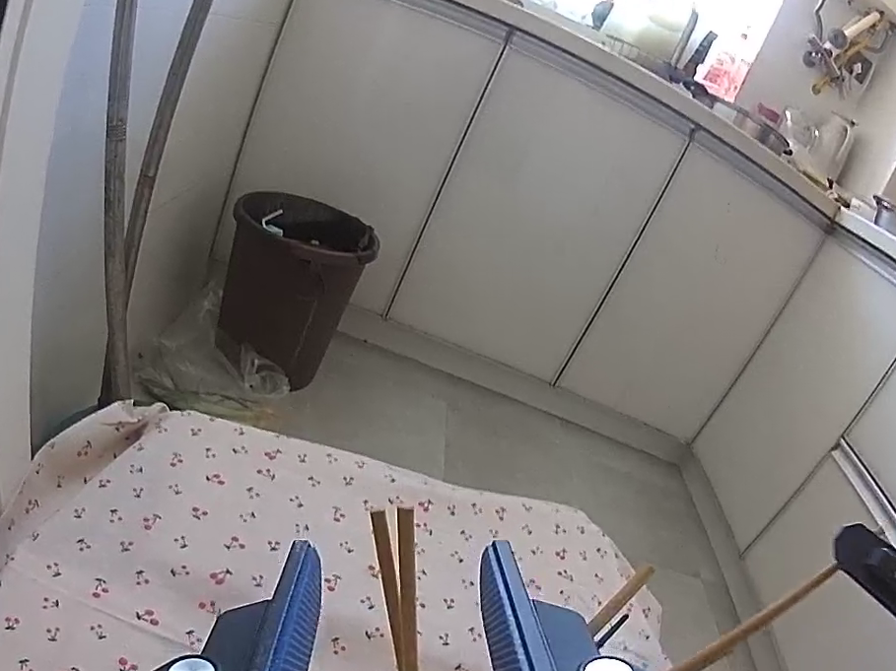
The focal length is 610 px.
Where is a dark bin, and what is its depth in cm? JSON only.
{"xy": [297, 258], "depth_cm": 91.3}
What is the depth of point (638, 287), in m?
1.186
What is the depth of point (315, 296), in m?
0.964
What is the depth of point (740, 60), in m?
1.345
